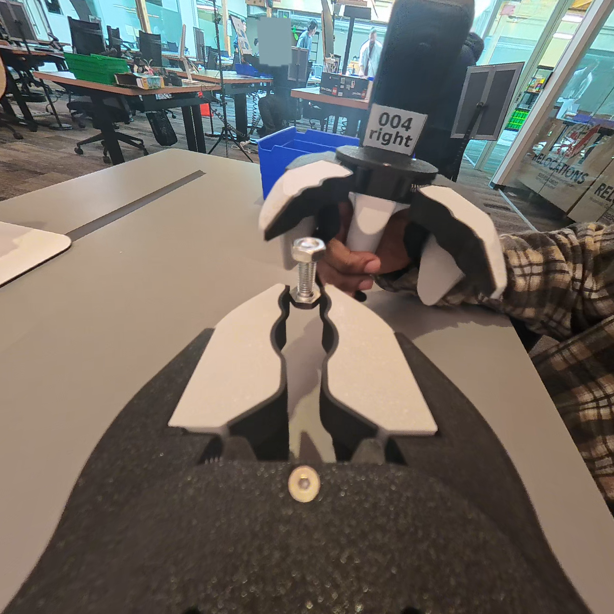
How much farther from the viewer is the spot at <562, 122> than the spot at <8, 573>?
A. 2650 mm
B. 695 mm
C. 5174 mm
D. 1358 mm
A
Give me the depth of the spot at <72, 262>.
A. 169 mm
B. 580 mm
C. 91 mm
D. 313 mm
D
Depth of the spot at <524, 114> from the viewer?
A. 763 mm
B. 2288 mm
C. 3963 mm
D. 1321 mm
C
